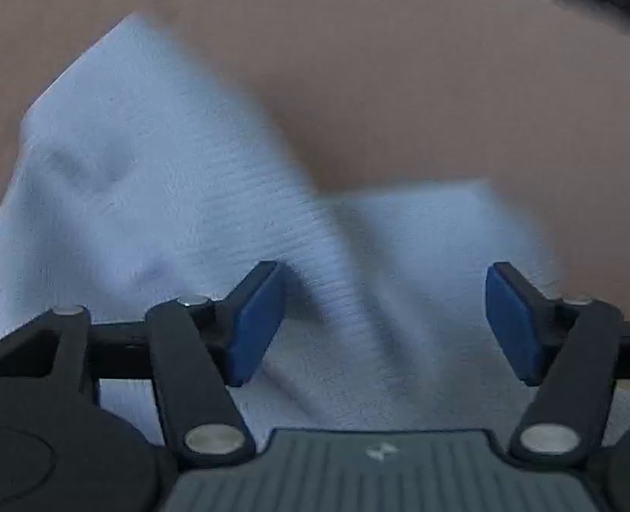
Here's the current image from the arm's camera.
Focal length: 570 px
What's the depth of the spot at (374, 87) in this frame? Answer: Roughly 308 millimeters.
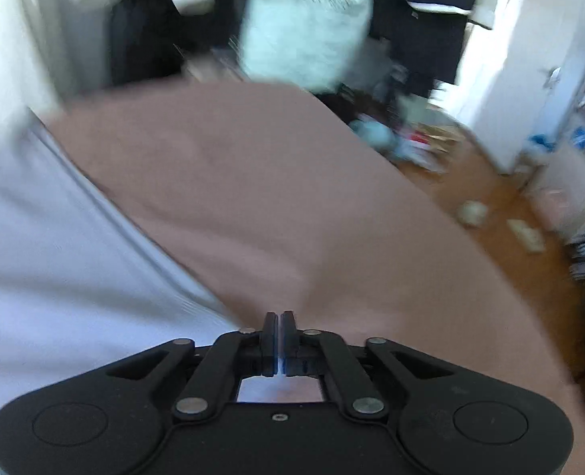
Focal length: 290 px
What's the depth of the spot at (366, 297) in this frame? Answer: Roughly 218 millimeters.
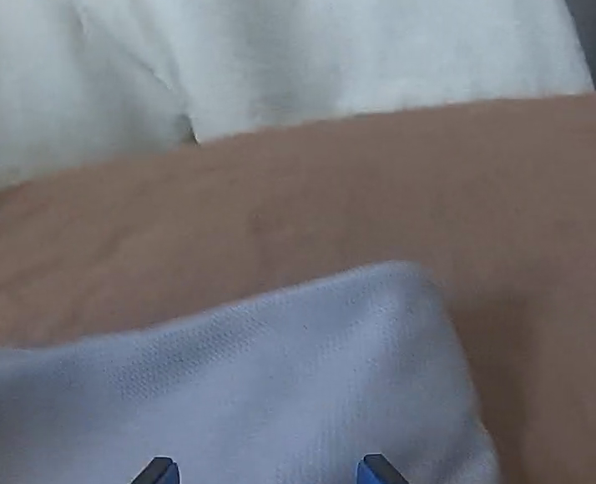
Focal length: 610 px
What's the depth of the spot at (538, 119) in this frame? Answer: Roughly 479 millimeters.
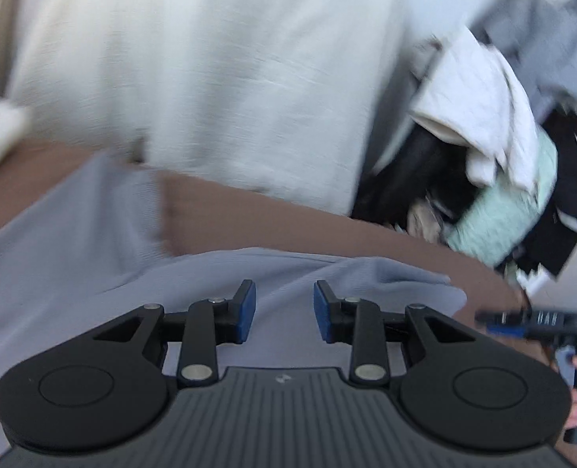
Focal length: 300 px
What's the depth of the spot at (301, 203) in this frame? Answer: Roughly 665 millimeters.
